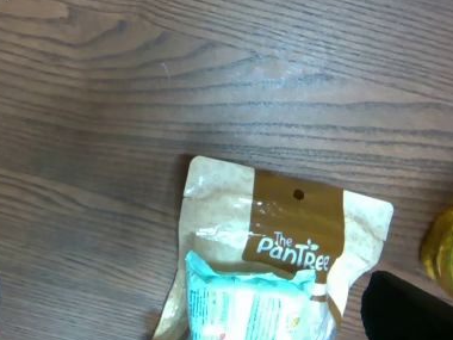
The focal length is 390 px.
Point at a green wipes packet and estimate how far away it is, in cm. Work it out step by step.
Position in the image: (249, 309)
Edge pixels: (188, 307), (312, 312)
Size in pixels = √((312 - 188)² + (312 - 307)²) = 124 px
Actual size ≈ 7.5 cm
Distance = focal length × actual size / size in pixels = 390 × 7.5 / 124 = 23.6 cm
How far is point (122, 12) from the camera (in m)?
0.262
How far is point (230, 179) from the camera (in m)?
0.250
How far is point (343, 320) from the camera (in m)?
0.292
